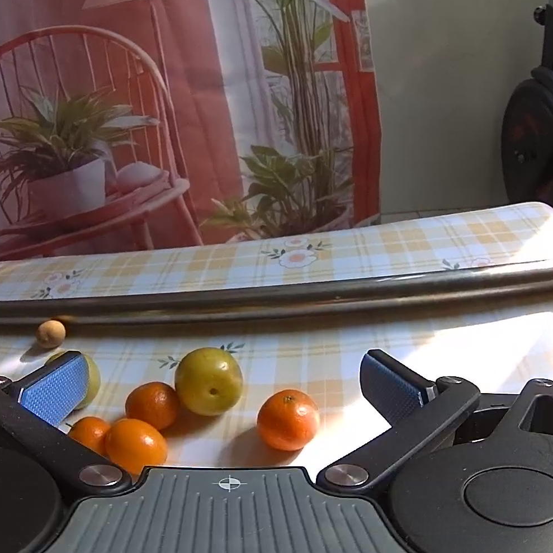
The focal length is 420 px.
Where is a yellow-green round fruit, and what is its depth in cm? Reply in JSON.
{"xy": [208, 375], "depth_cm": 25.8}
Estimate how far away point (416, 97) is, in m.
1.151
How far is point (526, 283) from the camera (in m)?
0.284
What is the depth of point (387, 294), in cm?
31.4
